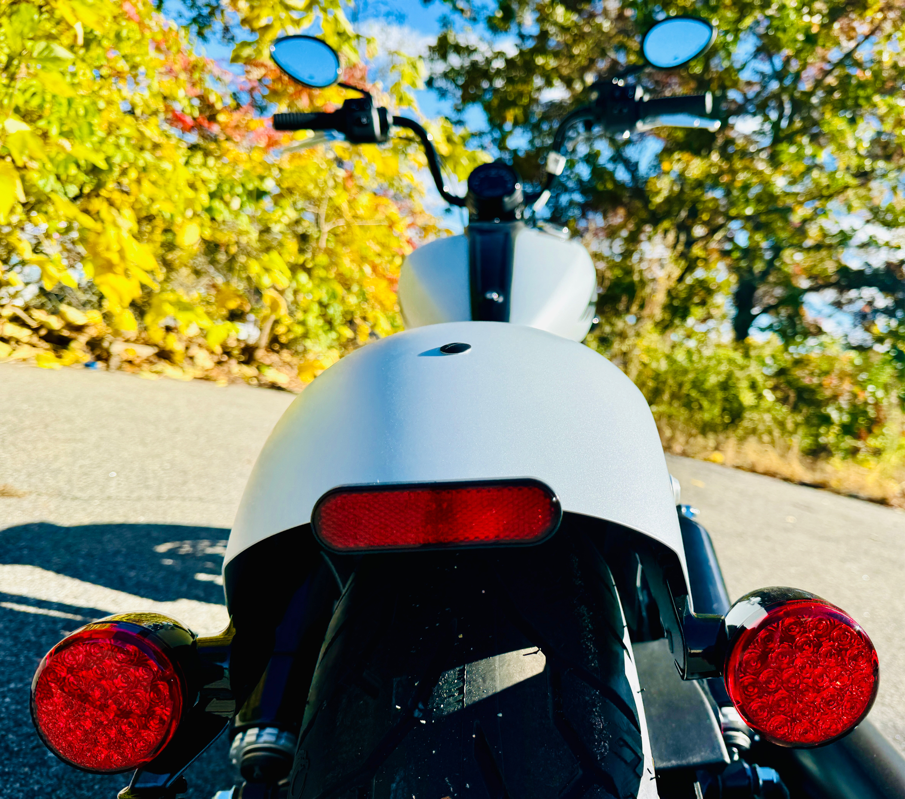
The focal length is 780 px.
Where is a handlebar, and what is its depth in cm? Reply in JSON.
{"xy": [599, 112], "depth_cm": 132.1}
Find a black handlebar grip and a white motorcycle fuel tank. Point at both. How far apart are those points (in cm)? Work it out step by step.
Black handlebar grip: at (678, 106), depth ≈ 129.3 cm
White motorcycle fuel tank: at (531, 291), depth ≈ 106.2 cm
Gap across the image ≈ 43.0 cm
Depth gap = 129.3 - 106.2 = 23.1 cm
Distance = sqrt(gap across the image^2 + depth gap^2) = sqrt(43.0^2 + 23.1^2) = 48.8 cm
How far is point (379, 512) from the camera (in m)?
0.647
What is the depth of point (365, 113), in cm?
127.4
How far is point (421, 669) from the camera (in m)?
0.672
